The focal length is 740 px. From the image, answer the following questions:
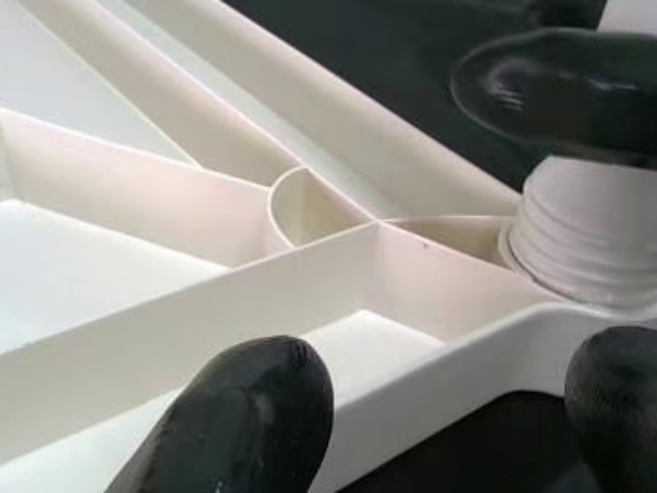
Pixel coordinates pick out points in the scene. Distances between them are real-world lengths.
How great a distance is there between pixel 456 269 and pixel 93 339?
66 mm

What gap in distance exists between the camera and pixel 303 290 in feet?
0.46

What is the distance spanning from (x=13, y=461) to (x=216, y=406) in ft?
0.21

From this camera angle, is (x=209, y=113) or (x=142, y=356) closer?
(x=142, y=356)

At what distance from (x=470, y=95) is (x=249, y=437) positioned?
0.246 ft

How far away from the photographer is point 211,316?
128 mm

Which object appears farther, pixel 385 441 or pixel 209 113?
pixel 209 113

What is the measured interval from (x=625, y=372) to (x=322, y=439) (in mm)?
39

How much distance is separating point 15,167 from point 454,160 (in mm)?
99

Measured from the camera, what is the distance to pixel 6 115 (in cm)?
16.6

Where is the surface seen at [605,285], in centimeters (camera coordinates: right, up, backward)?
(4.9, -0.7, -12.8)

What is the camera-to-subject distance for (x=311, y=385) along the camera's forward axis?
8.8 centimetres

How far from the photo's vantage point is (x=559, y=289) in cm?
13.1

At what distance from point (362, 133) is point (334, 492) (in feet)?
0.33

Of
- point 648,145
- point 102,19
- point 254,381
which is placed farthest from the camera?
point 102,19

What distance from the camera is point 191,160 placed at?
0.653 feet

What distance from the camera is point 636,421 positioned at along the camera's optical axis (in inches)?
3.00

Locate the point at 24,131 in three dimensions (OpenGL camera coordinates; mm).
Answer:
(-65, 24, -166)

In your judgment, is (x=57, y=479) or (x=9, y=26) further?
(x=9, y=26)

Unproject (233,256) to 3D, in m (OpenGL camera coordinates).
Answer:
(-0.020, -0.002, -0.162)

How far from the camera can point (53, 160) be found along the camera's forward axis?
168mm

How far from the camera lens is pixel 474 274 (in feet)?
0.46

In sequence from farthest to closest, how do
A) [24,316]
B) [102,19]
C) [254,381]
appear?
[102,19] > [24,316] > [254,381]
